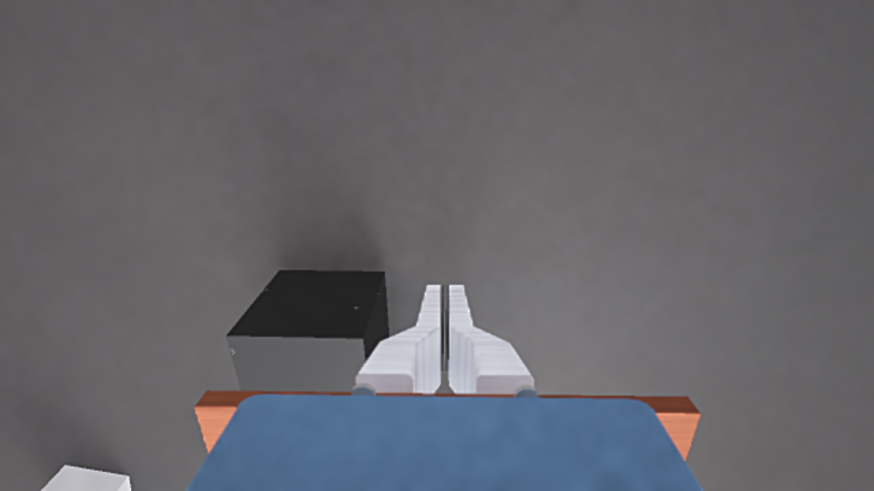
how far is pixel (579, 351) off the gripper line vertically in the hand cam
(in centimeters) Answer in JSON. Count down as positive.
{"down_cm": 2.7}
How close are the fingertips to the block @ (310, 330), distance-wise (centimeters)? Answer in JSON.
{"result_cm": 4.4}
left or right to line up w/ pixel (579, 351)? Answer in JSON.
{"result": "right"}
